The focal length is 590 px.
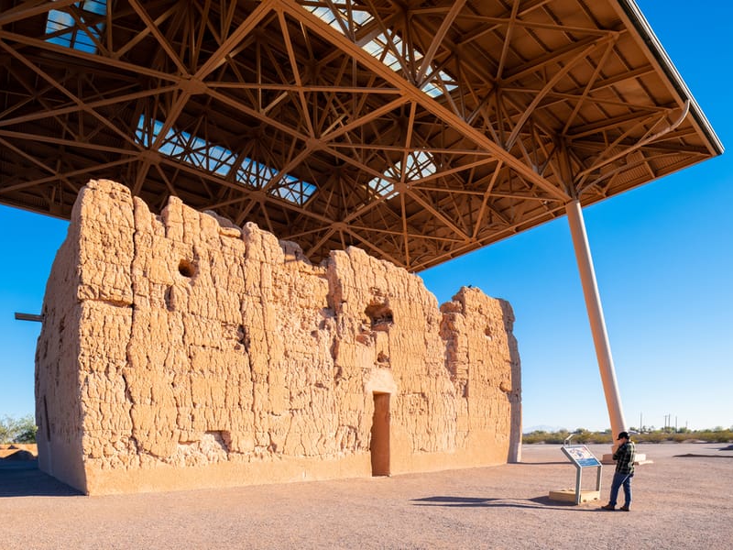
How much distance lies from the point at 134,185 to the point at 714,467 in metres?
17.1

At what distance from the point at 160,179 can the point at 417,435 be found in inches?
515

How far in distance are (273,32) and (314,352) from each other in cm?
879

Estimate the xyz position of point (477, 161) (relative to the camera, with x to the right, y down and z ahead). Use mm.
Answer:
(3113, -3171, 16735)

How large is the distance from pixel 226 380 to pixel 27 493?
306cm

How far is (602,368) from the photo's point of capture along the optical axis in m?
17.4

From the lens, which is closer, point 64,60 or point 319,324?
point 319,324

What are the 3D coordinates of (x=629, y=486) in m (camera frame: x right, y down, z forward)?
(3.21, 2.58, 7.36)

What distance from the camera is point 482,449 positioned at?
1394 cm

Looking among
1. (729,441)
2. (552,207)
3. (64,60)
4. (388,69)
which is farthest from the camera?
(729,441)

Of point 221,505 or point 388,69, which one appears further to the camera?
point 388,69

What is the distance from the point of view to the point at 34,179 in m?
18.7

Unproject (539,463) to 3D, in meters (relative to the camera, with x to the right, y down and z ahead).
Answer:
(4.38, 4.78, 15.22)

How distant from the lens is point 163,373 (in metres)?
8.56

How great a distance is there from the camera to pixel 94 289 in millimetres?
8147

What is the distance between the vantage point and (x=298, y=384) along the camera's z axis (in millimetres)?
10244

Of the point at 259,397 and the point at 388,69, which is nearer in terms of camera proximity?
the point at 259,397

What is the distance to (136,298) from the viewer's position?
8.53 m

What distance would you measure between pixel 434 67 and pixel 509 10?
7.55 feet

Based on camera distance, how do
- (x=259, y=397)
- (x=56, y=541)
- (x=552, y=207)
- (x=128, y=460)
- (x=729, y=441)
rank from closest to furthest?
(x=56, y=541), (x=128, y=460), (x=259, y=397), (x=552, y=207), (x=729, y=441)

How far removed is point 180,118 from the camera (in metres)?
17.9

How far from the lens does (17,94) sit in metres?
15.1

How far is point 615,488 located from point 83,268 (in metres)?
7.54
